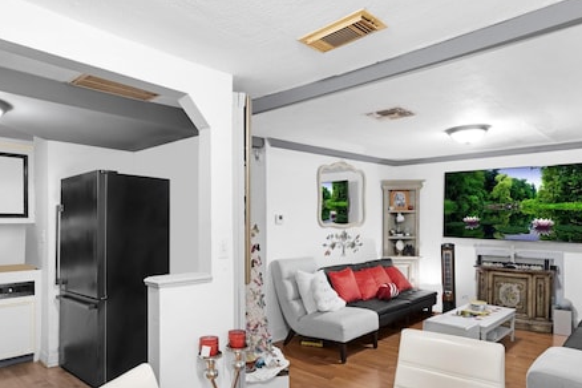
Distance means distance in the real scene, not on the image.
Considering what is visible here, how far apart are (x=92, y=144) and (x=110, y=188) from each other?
985 mm

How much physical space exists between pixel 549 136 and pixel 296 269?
320 cm

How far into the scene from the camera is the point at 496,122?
427cm

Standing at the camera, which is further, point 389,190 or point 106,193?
point 389,190

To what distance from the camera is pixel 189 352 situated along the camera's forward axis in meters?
2.27

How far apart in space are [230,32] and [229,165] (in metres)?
0.79

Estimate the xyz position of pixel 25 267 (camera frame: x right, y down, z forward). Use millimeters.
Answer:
(-2652, 735, 3843)

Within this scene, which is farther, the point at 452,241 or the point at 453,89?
the point at 452,241

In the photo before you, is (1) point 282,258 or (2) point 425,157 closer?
(1) point 282,258

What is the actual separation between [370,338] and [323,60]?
3.44 meters

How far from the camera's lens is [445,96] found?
3333mm

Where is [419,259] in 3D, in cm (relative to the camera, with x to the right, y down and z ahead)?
(194, 103, 653)

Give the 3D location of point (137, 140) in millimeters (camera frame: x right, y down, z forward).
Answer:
(-1453, -502, 3817)

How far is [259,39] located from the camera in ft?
7.15

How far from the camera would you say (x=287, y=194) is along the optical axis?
5012 millimetres

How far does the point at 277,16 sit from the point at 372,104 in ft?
5.67

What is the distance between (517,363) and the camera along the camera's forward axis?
417 centimetres

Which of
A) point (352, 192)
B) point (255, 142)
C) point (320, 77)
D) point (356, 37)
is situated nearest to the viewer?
point (356, 37)

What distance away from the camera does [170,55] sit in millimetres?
2323

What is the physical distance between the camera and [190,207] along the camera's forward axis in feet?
11.8

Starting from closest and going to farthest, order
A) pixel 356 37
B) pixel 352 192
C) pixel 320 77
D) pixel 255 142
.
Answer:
pixel 356 37 → pixel 320 77 → pixel 255 142 → pixel 352 192

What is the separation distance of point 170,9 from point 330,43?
0.83 meters

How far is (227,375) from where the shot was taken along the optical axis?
247 centimetres
